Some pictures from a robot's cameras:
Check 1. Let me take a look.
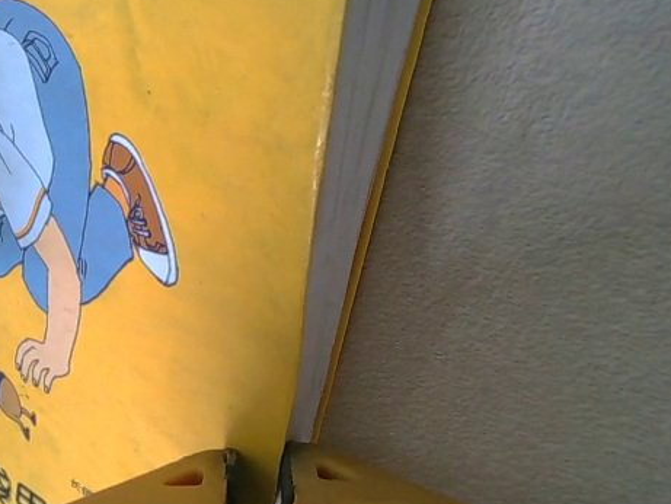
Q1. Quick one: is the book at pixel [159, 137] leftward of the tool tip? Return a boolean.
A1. true

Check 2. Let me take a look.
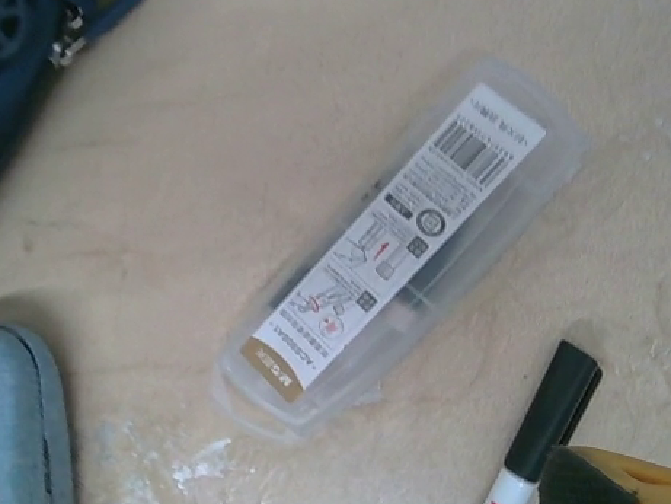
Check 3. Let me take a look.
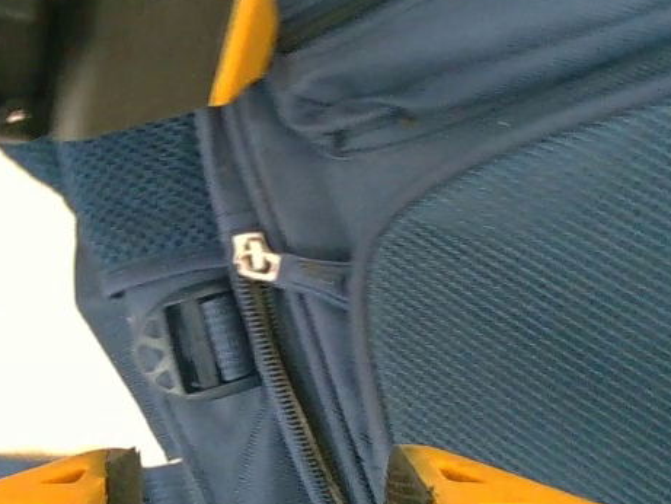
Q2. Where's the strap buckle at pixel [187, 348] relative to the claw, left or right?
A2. left

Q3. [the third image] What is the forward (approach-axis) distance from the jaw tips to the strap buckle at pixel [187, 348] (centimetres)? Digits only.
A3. 7.3

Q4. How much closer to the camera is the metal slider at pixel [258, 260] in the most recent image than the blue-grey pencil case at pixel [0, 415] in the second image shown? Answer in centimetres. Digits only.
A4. 5.3

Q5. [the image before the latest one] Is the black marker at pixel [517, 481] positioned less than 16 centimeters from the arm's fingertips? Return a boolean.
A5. true

